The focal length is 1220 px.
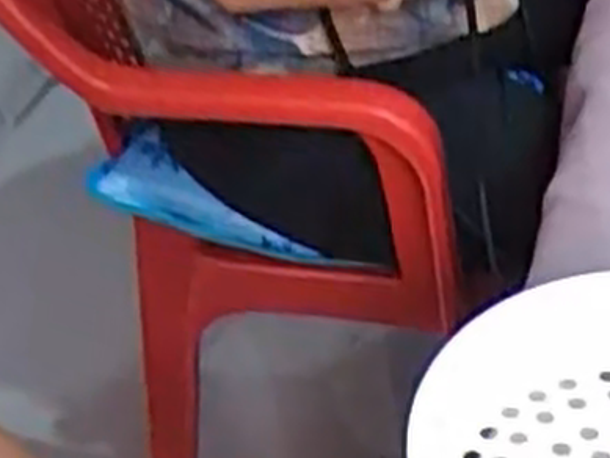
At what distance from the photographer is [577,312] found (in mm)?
472

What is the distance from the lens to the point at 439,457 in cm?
44.6

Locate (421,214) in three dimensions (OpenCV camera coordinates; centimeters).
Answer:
(7.5, -0.9, 78.4)

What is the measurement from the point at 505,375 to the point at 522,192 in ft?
1.366

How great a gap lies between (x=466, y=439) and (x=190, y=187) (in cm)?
49.8

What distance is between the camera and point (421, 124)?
726 millimetres

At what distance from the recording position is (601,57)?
70.4 centimetres

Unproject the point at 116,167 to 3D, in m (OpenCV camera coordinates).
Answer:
(-0.140, -0.046, 0.917)

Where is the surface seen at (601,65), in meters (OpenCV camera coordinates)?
(0.169, -0.093, 0.697)

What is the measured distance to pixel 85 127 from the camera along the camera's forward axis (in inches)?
59.50

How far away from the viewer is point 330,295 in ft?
2.894

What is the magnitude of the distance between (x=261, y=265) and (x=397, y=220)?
13.1 cm

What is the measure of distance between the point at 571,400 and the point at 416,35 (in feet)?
1.345

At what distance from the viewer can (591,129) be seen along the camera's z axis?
653mm

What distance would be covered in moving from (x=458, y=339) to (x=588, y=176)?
0.211 metres

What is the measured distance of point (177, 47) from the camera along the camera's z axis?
0.866 m

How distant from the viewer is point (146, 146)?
0.929 metres
